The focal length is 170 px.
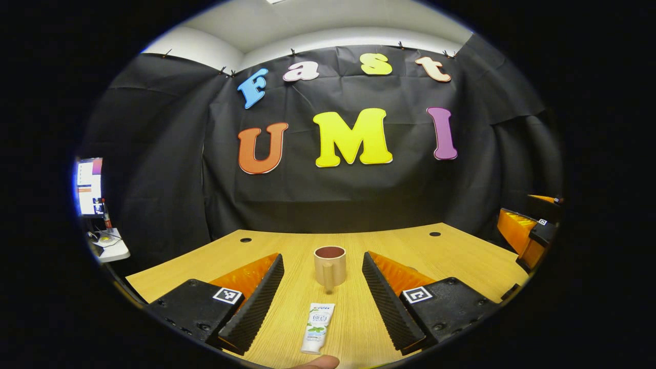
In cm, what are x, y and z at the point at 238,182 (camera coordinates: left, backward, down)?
(44.3, -73.9, -3.2)

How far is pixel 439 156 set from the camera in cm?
59.0

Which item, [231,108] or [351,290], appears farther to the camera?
[231,108]

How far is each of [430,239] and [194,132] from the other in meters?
1.273

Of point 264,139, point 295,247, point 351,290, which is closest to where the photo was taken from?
point 351,290

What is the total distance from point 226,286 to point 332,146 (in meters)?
0.668

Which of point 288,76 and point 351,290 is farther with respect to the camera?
point 288,76

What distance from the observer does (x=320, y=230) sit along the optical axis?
0.685 m

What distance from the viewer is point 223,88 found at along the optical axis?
75.8 centimetres

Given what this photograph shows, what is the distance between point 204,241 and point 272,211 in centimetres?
49.4

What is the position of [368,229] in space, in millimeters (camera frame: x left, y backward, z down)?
(-180, -659, 200)

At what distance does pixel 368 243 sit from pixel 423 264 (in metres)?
0.225

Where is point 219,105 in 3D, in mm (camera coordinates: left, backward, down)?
(686, -752, -599)

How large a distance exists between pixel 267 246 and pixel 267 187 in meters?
0.311

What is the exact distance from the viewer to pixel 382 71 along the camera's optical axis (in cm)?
72.1

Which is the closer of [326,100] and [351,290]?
[351,290]

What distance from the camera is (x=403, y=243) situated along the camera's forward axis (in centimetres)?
50.4

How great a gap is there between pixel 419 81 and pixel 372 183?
35.47 inches

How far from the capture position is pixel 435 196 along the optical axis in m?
0.625

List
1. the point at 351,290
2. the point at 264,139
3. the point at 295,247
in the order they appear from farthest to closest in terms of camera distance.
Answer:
the point at 264,139, the point at 295,247, the point at 351,290

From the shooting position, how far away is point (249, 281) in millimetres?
81

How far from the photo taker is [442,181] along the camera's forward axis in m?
0.617

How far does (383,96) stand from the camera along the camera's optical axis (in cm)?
65.5
